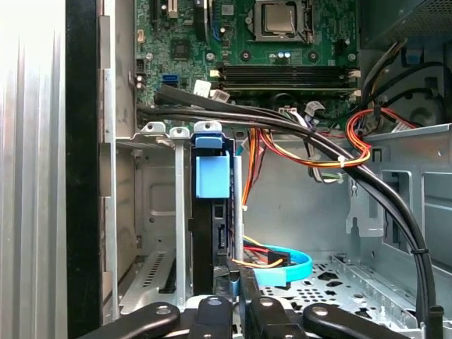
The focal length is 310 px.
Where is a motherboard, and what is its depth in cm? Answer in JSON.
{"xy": [257, 32], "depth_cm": 33.3}
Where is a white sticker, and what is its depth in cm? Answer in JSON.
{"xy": [314, 105], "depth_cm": 32.0}
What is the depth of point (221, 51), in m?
0.335
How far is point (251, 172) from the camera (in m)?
0.283
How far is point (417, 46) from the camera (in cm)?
34.3
